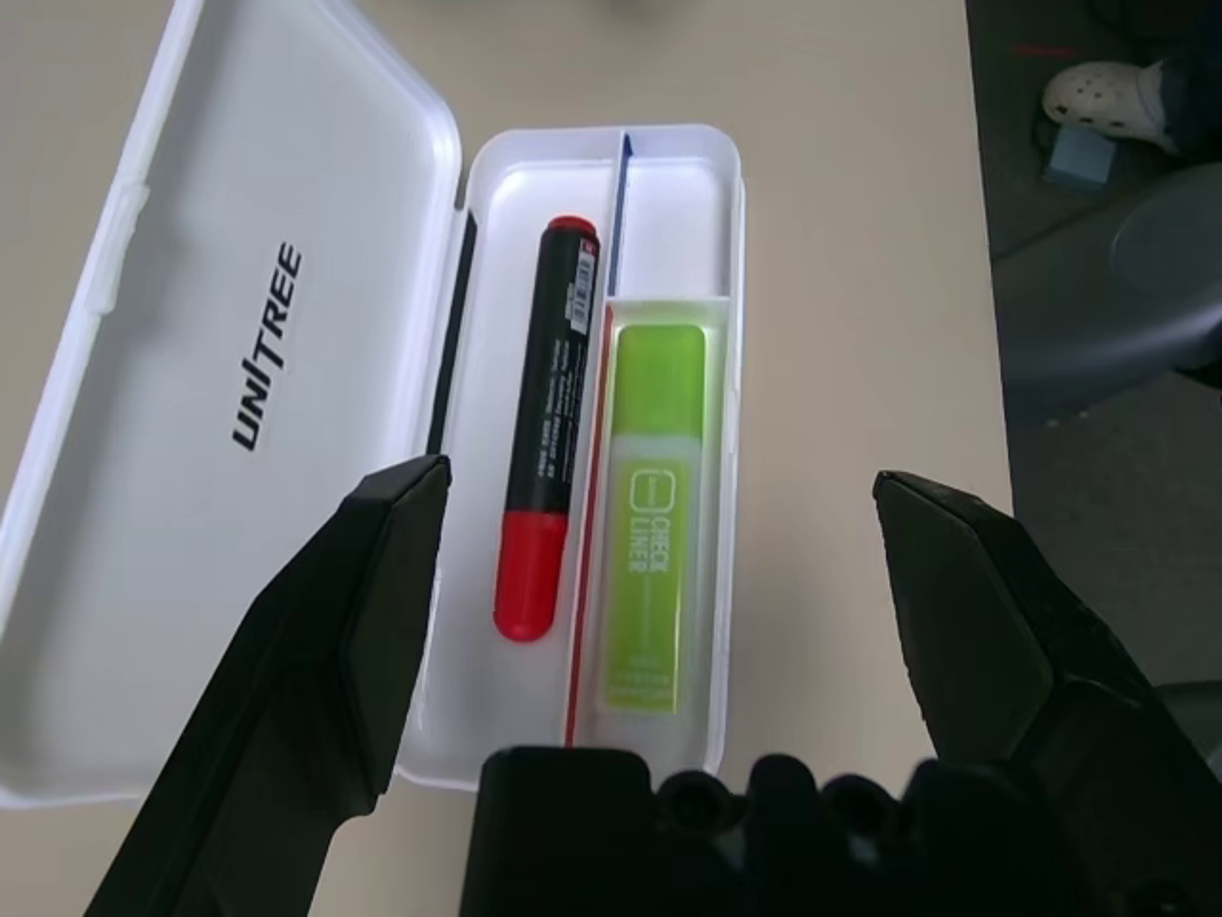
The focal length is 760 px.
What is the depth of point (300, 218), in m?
0.191
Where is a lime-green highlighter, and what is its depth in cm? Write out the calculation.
Location: (652, 530)
Edges: (648, 742), (655, 326)
Apparent span = √((655 − 648)² + (742 − 326)²) = 416 px
True span ≈ 11.2 cm
Depth = focal length × true span ÷ apparent span = 760 × 11.2 ÷ 416 = 20.5 cm
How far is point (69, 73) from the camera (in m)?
0.299
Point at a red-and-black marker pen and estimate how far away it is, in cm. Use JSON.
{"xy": [531, 530], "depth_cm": 19.8}
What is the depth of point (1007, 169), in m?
1.062
